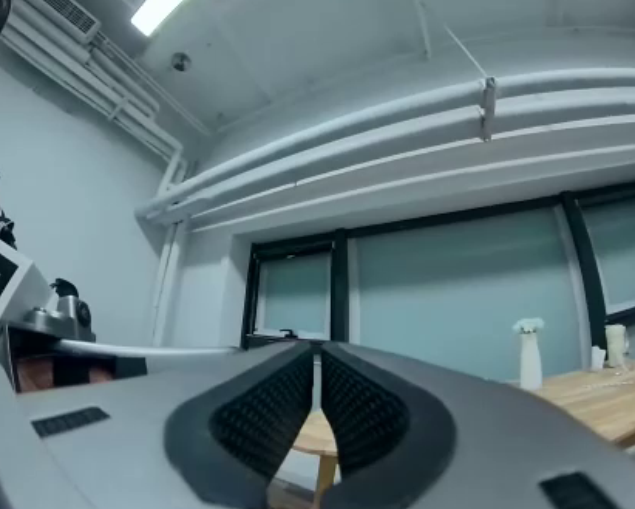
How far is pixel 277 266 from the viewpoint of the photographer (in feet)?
6.70

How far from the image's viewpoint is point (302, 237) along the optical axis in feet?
6.37

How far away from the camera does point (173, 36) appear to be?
1.42m

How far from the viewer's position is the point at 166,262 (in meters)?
2.03

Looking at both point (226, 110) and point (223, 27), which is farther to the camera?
point (226, 110)

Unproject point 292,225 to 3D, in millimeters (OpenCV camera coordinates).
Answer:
(-187, -220, 1732)

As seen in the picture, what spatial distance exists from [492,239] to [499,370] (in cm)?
82.7

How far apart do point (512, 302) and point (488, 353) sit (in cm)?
34.0

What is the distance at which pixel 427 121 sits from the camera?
40.35 inches

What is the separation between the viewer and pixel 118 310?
1.78m

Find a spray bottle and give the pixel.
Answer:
(529, 355)

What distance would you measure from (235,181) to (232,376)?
5.715 feet

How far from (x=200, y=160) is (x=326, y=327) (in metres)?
2.36

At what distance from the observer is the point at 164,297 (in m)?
1.90

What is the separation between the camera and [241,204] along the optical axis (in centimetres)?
188.2

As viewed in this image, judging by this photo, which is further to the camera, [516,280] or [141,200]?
[141,200]

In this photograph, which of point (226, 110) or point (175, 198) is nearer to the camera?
point (175, 198)

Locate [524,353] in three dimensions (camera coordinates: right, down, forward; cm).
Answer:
(83.6, 42.6, 73.2)
